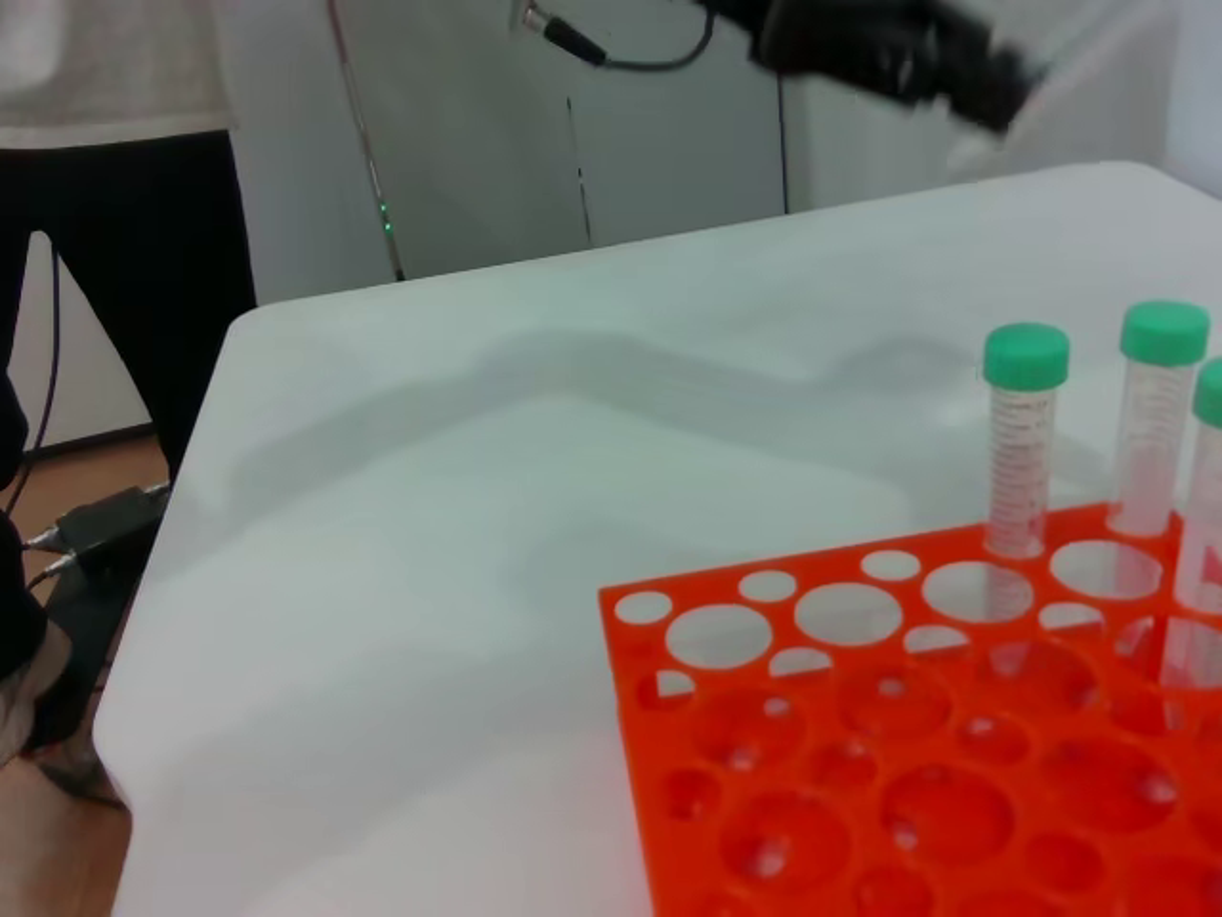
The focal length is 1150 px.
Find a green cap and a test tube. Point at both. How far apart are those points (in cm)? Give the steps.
Green cap: at (1024, 354), depth ≈ 30.3 cm
Test tube: at (1165, 339), depth ≈ 30.4 cm
Difference in the image plane ≈ 3.7 cm
Depth difference = 30.4 − 30.3 = 0.1 cm
Distance = √(difference in the image plane² + depth difference²) = √(3.7² + 0.1²) = 3.7 cm
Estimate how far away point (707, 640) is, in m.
0.392
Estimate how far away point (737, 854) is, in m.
0.274
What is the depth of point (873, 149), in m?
1.433
